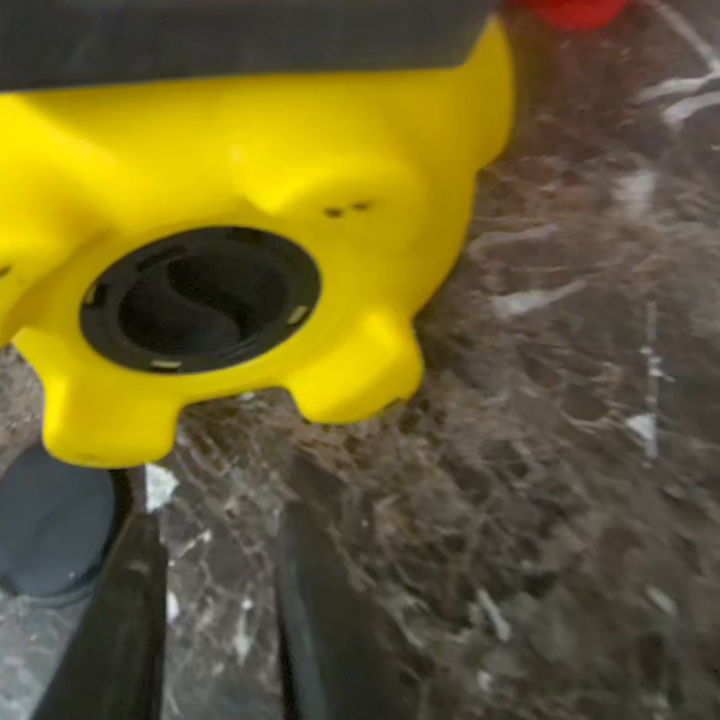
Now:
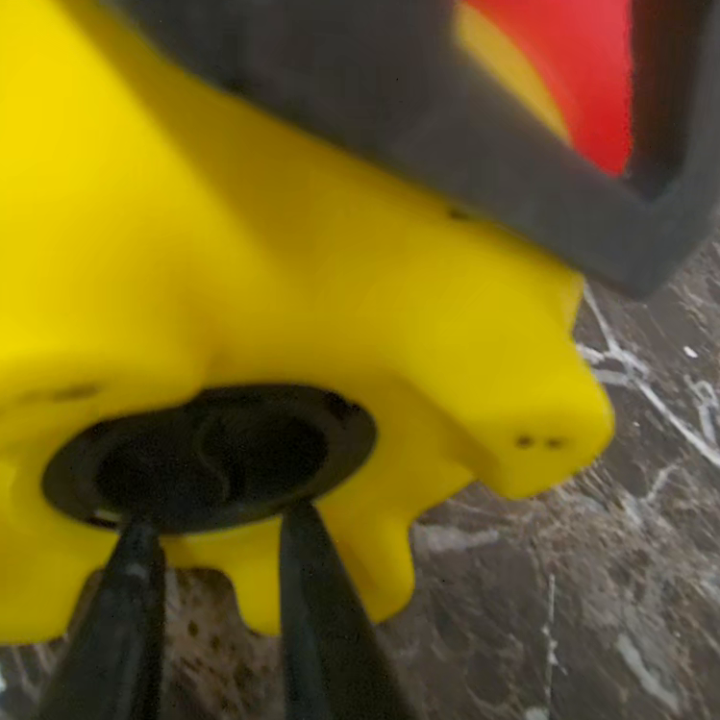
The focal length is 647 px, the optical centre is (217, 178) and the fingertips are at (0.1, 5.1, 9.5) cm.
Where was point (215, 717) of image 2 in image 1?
[334, 474]
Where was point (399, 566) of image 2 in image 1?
[390, 344]
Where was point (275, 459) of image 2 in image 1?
[263, 295]
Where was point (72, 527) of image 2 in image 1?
[144, 375]
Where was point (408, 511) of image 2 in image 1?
[380, 300]
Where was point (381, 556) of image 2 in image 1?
[371, 341]
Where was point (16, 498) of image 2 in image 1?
[86, 362]
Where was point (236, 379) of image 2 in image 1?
[140, 240]
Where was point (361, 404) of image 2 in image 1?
[257, 227]
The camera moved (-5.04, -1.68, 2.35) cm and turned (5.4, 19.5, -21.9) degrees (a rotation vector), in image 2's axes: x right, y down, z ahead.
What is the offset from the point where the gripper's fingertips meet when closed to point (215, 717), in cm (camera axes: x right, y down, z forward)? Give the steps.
Same point in image 1: (334, 474)
Lens distortion: small
Without the rotation = (334, 474) rotated by (-5.4, -19.5, 21.9) degrees = (-24, 541)
Parallax in x = -24 - 215 = -239 px
Pixels from centre = -24 - 217 = -241 px
Depth = (focal length * move right - pixels from centre * move ahead) / parallax = (647 * (-5.04) - (-241) * 2.35) / (-239) = (-3260.88 - (-566.35)) / (-239) = -2694.53 / (-239) = 11.3 cm
Right of the camera ~ 0.0 cm
Down from the camera ~ 8.8 cm
From the fingertips = (right, down, depth) - fingertips = (0.0, 8.8, 11.3) - (0.1, 5.1, 9.5) = (-0.1, 3.7, 1.8) cm
If I closed now, would that point be between the fingertips? no
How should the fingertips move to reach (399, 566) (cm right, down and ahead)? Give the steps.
Same point in image 1: (390, 344)
Lens distortion: small
Without the rotation = (390, 344) rotated by (-5.4, -19.5, 21.9) degrees = (86, 419)
Parallax in x = 86 - 399 = -313 px
Pixels from centre = 86 - 217 = -131 px
Depth = (focal length * move right - pixels from centre * move ahead) / parallax = (647 * (-5.04) - (-131) * 2.35) / (-313) = (-3260.88 - (-307.85)) / (-313) = -2953.03 / (-313) = 9.4 cm
Right of the camera ~ 2.6 cm
Down from the camera ~ 5.3 cm
From the fingertips = (right, down, depth) - fingertips = (2.6, 5.3, 9.4) - (0.1, 5.1, 9.5) = (2.5, 0.2, -0.1) cm
If I closed now, would that point be between the fingertips? maybe
